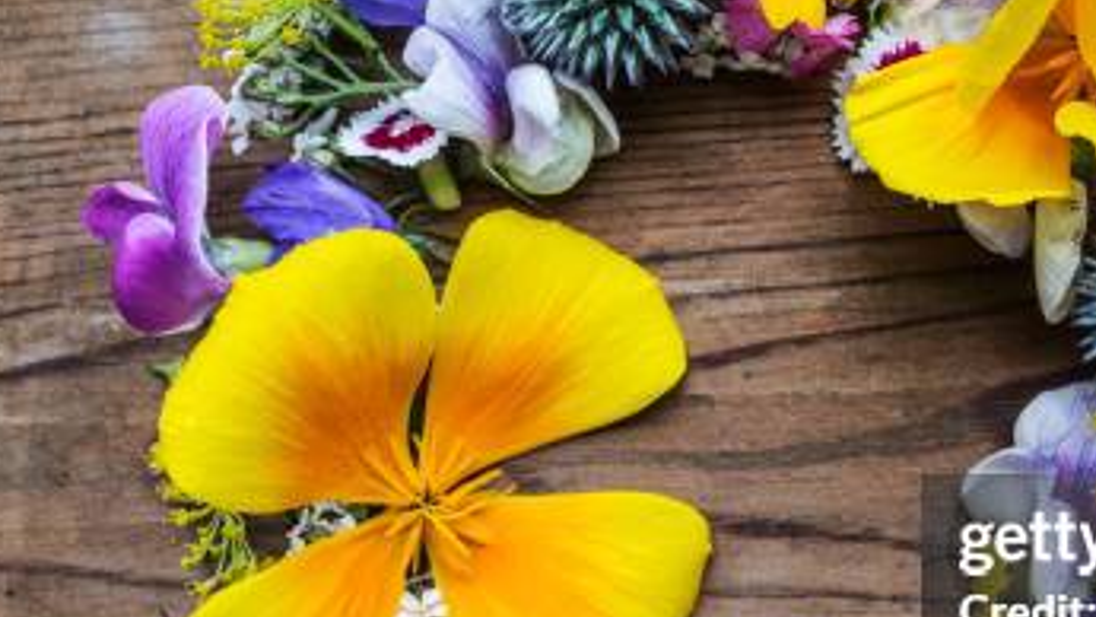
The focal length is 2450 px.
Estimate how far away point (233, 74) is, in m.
0.353
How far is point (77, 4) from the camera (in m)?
0.358
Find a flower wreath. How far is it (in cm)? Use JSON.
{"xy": [573, 341], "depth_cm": 33.9}
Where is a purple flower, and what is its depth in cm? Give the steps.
Position in the image: (163, 217)
Edges: (150, 332), (182, 87)
Size in the image = √((182 - 150)² + (332 - 87)²) = 247 px
Physical size ≈ 3.4 cm
Distance from the camera = focal length × physical size / size in the image = 2450 × 3.4 / 247 = 33.7 cm
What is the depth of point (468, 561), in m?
0.335
